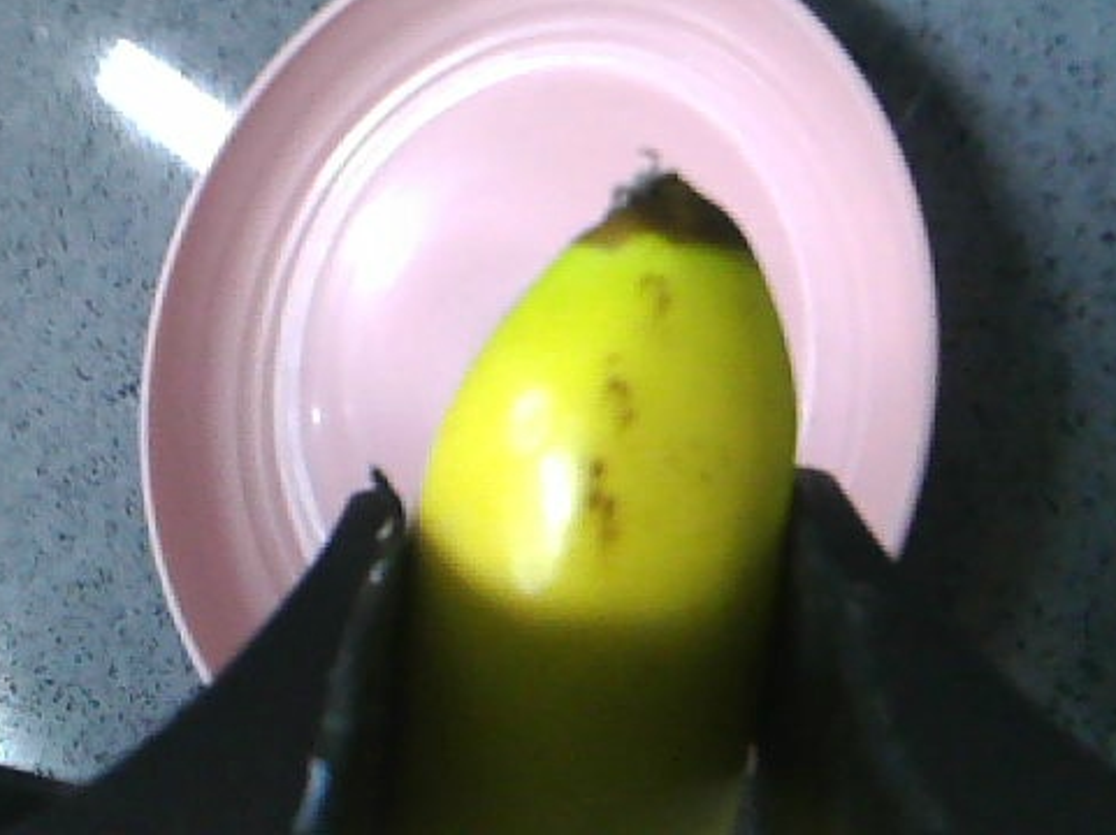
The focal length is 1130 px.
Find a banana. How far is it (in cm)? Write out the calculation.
Position in the image: (609, 492)
Endpoints: (424, 493), (782, 526)
Size in the image = √((782 - 424)² + (526 - 493)²) = 360 px
Actual size ≈ 2.9 cm
Distance from the camera = focal length · actual size / size in the image = 1130 · 2.9 / 360 = 9.1 cm
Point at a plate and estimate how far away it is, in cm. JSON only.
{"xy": [458, 114], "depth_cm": 27.9}
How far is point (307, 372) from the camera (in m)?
0.288
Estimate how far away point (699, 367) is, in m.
0.088
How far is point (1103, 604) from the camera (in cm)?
19.0
